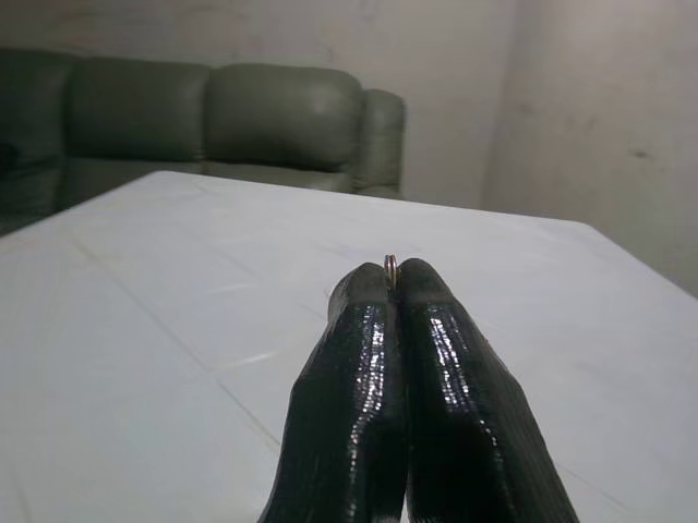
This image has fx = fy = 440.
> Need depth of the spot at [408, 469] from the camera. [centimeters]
6.4 cm
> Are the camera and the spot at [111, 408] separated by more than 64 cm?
no
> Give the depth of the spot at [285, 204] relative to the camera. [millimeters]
816 mm
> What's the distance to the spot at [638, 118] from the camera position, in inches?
33.0 in
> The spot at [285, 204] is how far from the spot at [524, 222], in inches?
17.1 in
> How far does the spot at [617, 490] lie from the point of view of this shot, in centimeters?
24.5 cm
